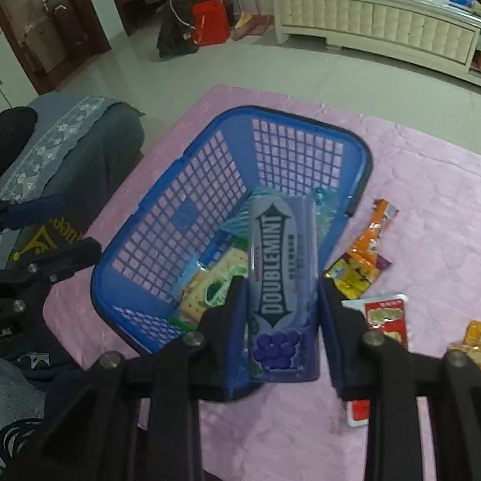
[request] open gripper how much for the purple Doublemint gum pack, in cm? Number only.
[reply] 2.8
[request] Can you tell me whether the purple Doublemint gum pack or the basket near (248, 147) is closer to the camera?
[reply] purple Doublemint gum pack
